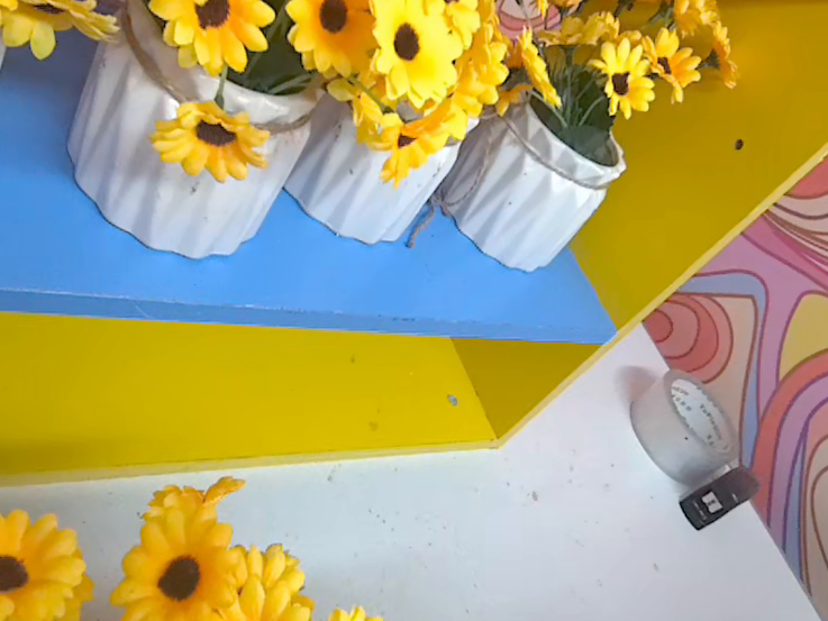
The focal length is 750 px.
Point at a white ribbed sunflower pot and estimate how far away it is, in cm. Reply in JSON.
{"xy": [524, 189], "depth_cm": 43.9}
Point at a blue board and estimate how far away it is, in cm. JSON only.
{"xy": [7, 245], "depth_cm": 28.0}
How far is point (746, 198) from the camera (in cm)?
44.1
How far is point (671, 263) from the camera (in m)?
0.478
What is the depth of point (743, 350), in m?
0.855
